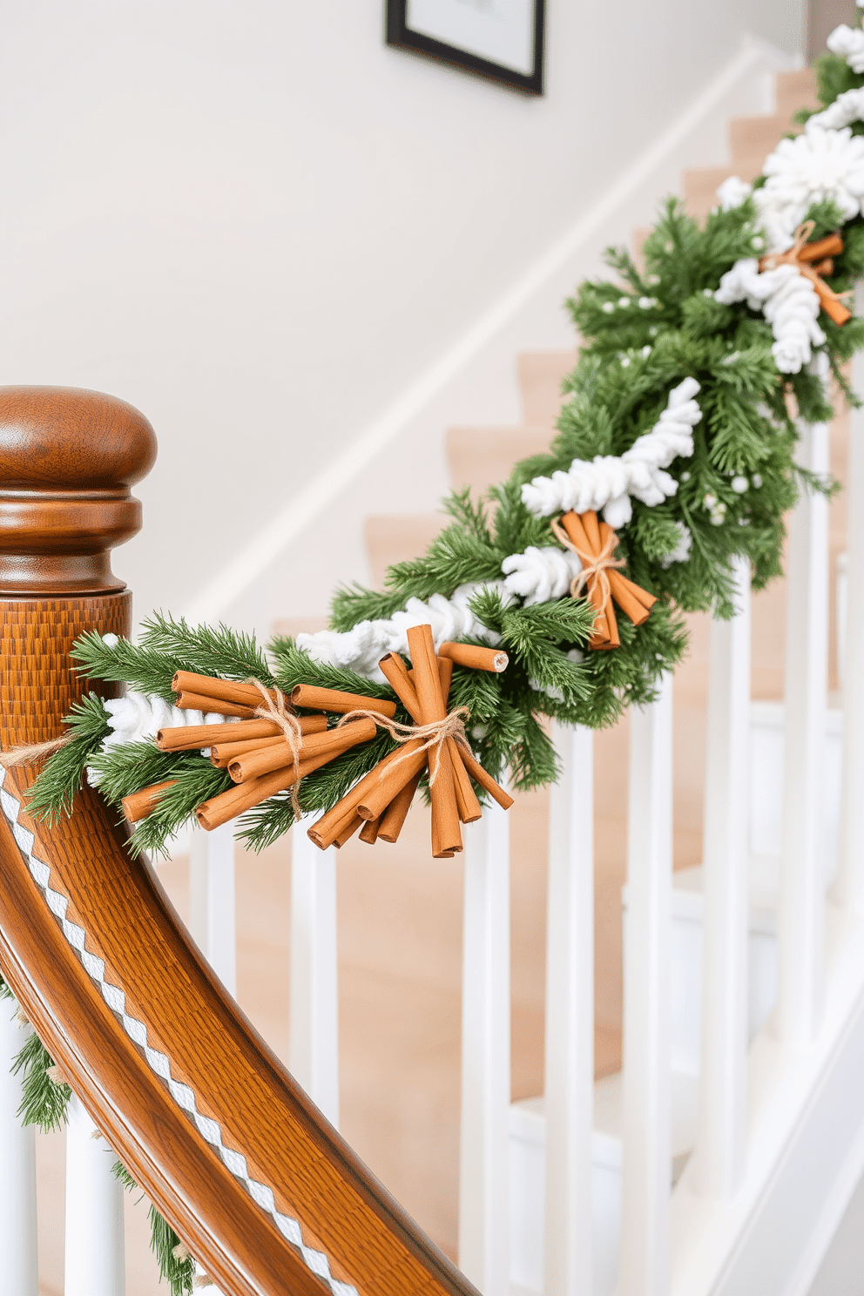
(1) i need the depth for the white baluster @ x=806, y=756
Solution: Depth: 1.416 m.
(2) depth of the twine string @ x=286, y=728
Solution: 0.914 m from the camera.
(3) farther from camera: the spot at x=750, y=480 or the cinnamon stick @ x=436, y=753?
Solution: The spot at x=750, y=480 is the farther one.
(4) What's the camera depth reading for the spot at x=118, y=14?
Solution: Approximately 1.934 m.
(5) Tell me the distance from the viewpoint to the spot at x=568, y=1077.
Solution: 1.227 m from the camera.
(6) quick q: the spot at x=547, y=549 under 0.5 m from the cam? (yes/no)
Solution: No
